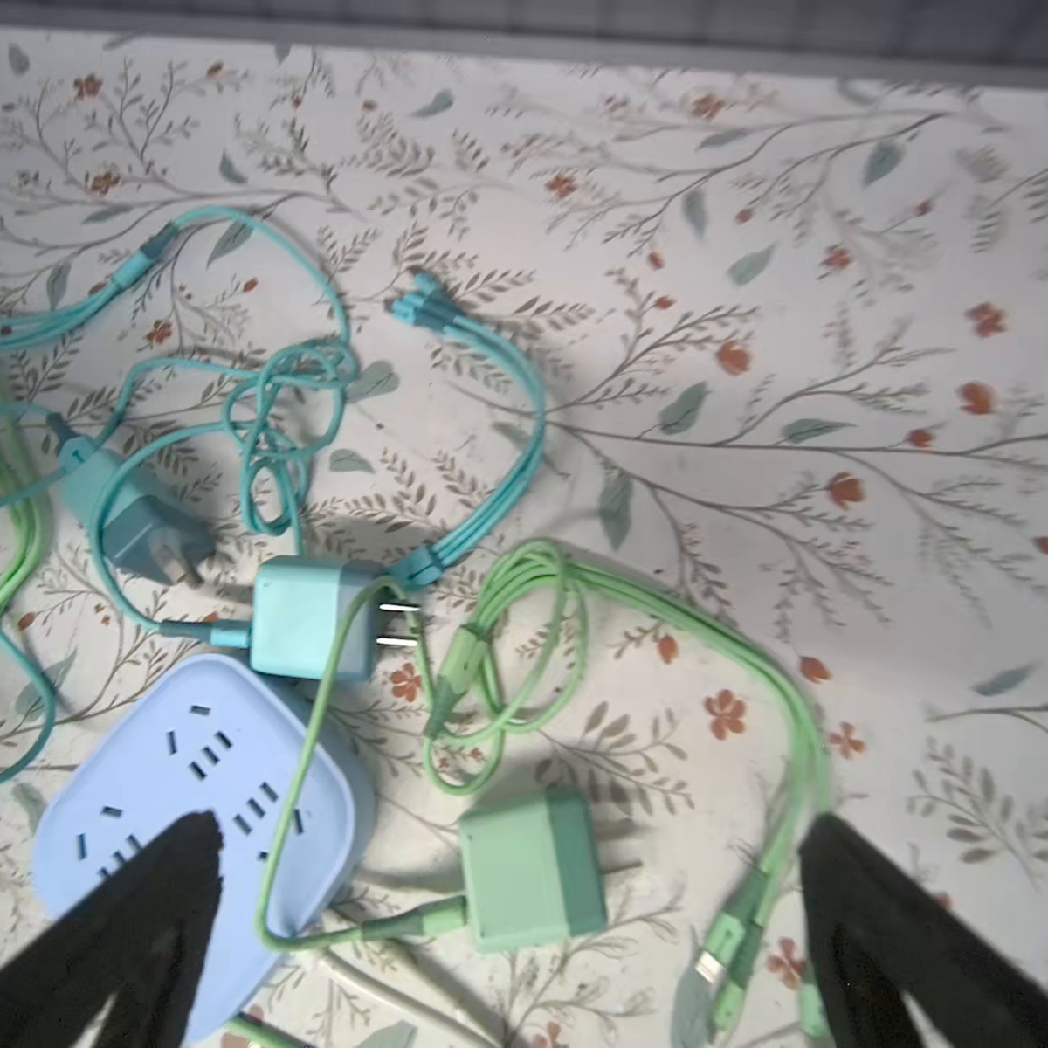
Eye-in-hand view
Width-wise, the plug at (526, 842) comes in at 2 in.
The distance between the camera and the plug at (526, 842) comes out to 8 in.
